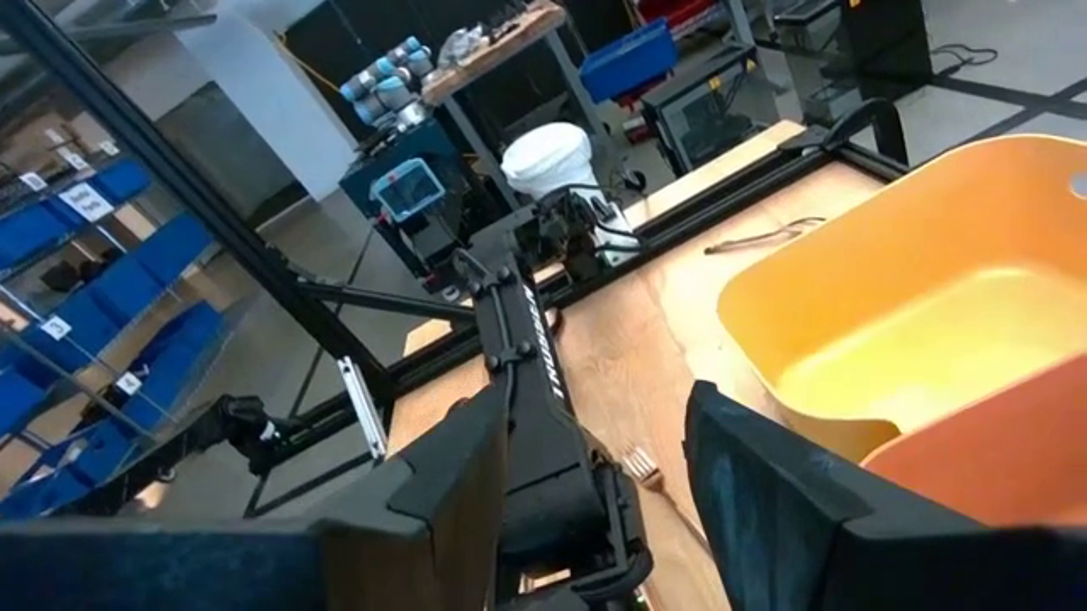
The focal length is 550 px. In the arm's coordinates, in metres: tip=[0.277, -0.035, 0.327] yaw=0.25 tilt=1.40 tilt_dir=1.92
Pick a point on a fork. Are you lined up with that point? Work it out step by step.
Fork: at (636, 455)
Spot straight below the gripper: below the picture
Error right in the picture ≈ -0.101 m
Error up in the picture ≈ 0.294 m
Picture right, in the arm's axes = (cos(yaw), sin(yaw)) = (cos(0.25), sin(0.25)) = (0.969, 0.247)
Picture up, in the arm's axes = (-sin(yaw), cos(yaw)) = (-0.247, 0.969)
Move = error right × picture right + error up × picture up = -0.101 × (0.969, 0.247) + 0.294 × (-0.247, 0.969) = (-0.170, 0.260) m
New position = tip + move = (0.277, -0.035) + (-0.170, 0.260) = (0.107, 0.225) m
Distance to move = √((-0.170)² + 0.260²) = 0.311 m
Lined up (within 0.02 m)? 0.311 ≥ 0.02, so no
